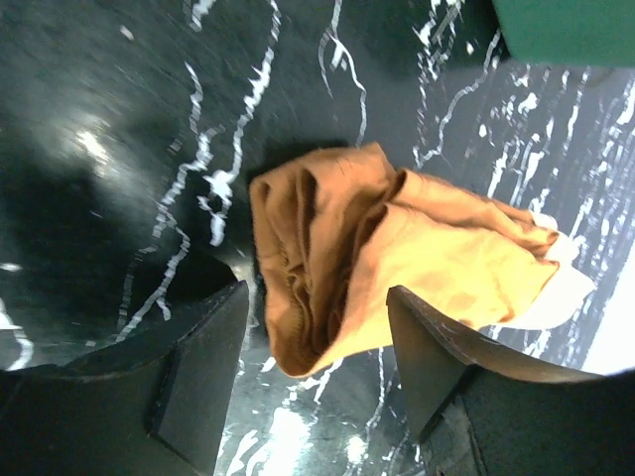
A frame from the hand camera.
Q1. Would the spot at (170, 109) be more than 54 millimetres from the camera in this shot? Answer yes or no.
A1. yes

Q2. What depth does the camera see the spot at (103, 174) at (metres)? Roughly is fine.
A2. roughly 0.11 metres

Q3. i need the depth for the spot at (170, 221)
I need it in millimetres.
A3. roughly 126 millimetres

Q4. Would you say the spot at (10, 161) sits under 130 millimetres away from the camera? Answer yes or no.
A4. yes

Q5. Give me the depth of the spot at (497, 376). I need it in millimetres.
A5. roughly 62 millimetres

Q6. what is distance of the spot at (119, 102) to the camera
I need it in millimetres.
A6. roughly 107 millimetres

